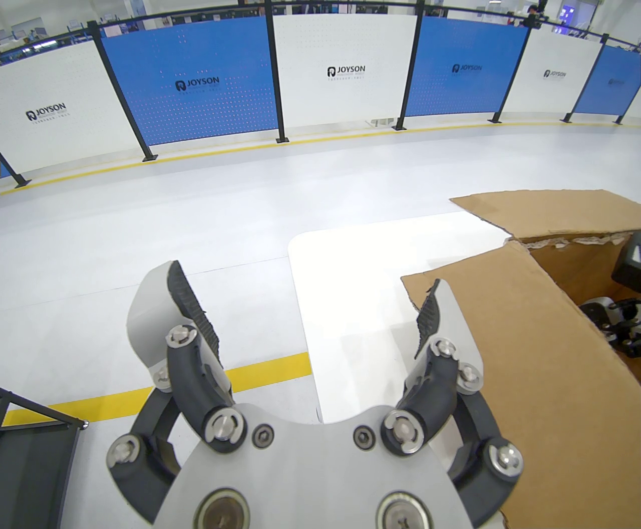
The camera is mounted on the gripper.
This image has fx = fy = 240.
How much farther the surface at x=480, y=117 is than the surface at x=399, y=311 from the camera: 2.6 metres.
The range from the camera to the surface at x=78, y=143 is 2.2 metres.
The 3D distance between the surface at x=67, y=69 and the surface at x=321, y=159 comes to 2.3 metres.
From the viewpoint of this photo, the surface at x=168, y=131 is 2.3 metres away.
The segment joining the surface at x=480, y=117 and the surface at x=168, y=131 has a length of 3.8 metres.
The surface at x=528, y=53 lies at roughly 2.6 metres from the camera.
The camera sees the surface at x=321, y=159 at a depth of 2.3 metres.
